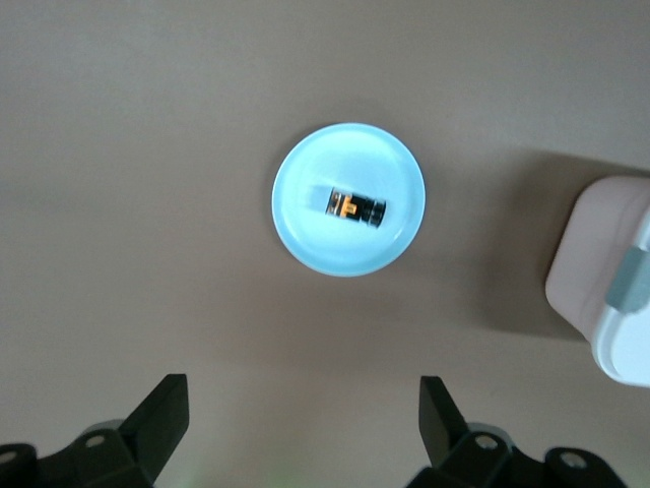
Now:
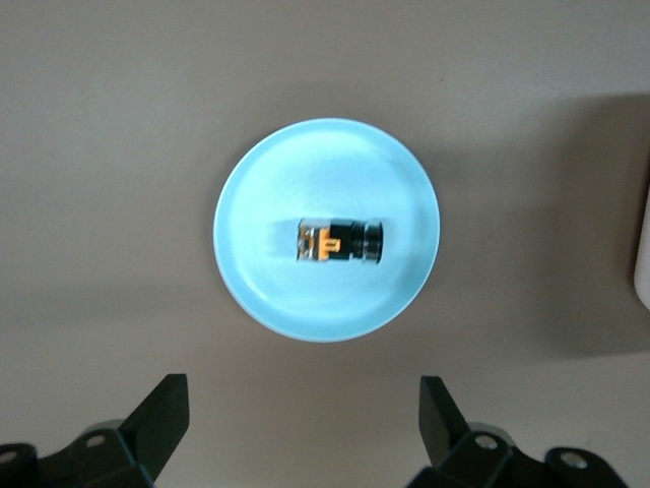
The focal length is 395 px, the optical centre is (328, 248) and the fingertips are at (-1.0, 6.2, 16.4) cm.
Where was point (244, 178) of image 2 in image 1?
[301, 152]
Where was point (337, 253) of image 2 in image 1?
[353, 215]
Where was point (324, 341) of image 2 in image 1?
[329, 274]
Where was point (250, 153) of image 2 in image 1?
[310, 136]
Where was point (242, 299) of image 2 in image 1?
[280, 232]
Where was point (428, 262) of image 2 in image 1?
[410, 236]
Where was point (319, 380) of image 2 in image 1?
[317, 302]
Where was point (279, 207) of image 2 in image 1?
[319, 176]
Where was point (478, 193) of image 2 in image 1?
[454, 198]
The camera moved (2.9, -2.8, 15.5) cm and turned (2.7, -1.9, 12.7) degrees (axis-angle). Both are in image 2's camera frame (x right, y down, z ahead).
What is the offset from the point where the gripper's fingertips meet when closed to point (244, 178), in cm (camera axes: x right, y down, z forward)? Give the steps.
In image 1: (301, 152)
Lens distortion: small
With the camera's turn undone = (301, 152) rotated by (-2.7, 1.9, -12.7) degrees = (296, 178)
Disparity in x = 296 - 244 = 52 px
Pixels from centre = 296 - 328 = -32 px
Depth = (focal length × move right - pixels from centre × move ahead) / disparity = (395 × 2.9 - (-32) × 15.5) / 52 = (1145.5 - (-496)) / 52 = 1641.5 / 52 = 31.6 cm
Right of the camera = (x - centre x) × depth / focal length = (244 - 328) × 31.6 / 395 = -6.7 cm
Down from the camera = (y - centre y) × depth / focal length = (178 - 248) × 31.6 / 395 = -5.6 cm
From the fingertips = (right, down, depth) - fingertips = (-6.7, -5.6, 31.6) - (-1.0, 6.2, 16.4) = (-5.7, -11.8, 15.2) cm
Between the fingers? no
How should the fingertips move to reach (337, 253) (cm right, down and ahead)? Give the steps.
In image 1: (353, 215)
Lens distortion: small
With the camera's turn undone = (353, 215) rotated by (-2.7, 1.9, -12.7) degrees = (360, 227)
Disparity in y = 227 - 253 = -26 px
Pixels from centre = 227 - 248 = -21 px
Depth = (focal length × move down - pixels from centre × move ahead) / disparity = (395 × (-2.8) - (-21) × 15.5) / (-26) = (-1106 - (-325.5)) / (-26) = -780.5 / (-26) = 30.0 cm
Right of the camera = (x - centre x) × depth / focal length = (337 - 328) × 30.0 / 395 = 0.7 cm
Down from the camera = (y - centre y) × depth / focal length = (253 - 248) × 30.0 / 395 = 0.4 cm
From the fingertips = (right, down, depth) - fingertips = (0.7, 0.4, 30.0) - (-1.0, 6.2, 16.4) = (1.7, -5.8, 13.6) cm
Between the fingers? no
